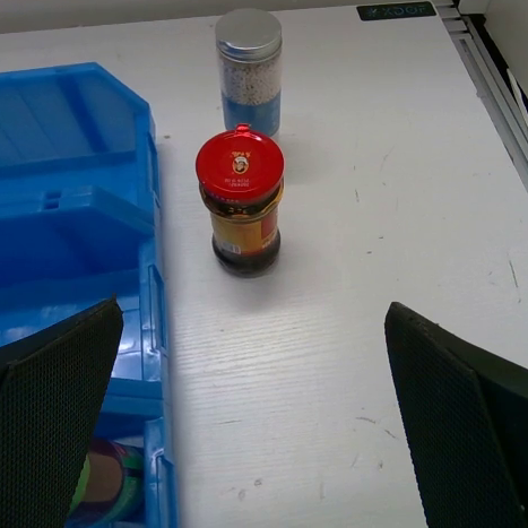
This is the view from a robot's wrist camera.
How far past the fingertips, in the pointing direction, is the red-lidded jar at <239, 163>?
About 18.2 cm
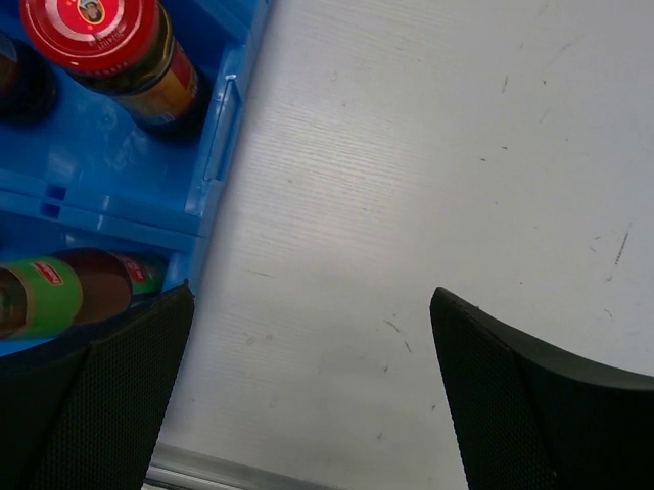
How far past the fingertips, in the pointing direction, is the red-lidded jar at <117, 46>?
About 12.2 cm
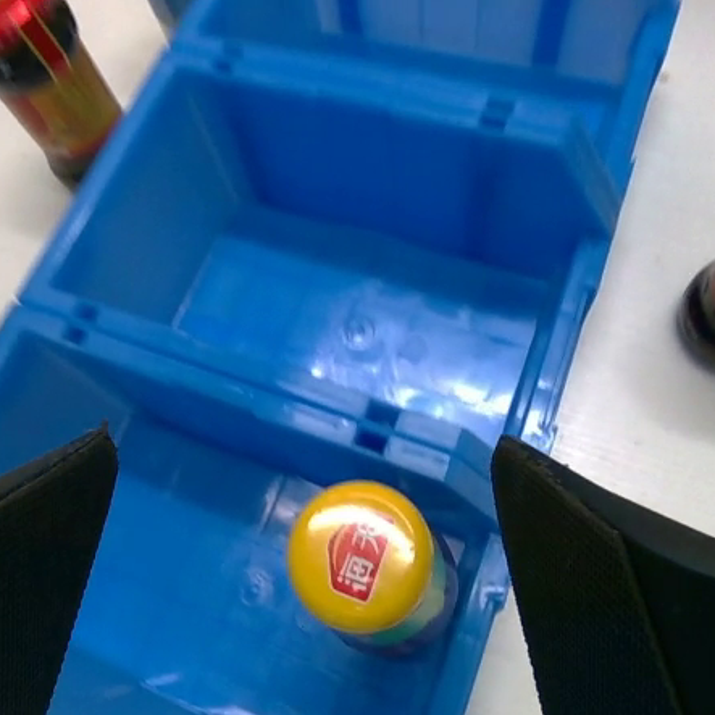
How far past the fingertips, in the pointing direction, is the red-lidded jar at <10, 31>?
About 24.8 cm
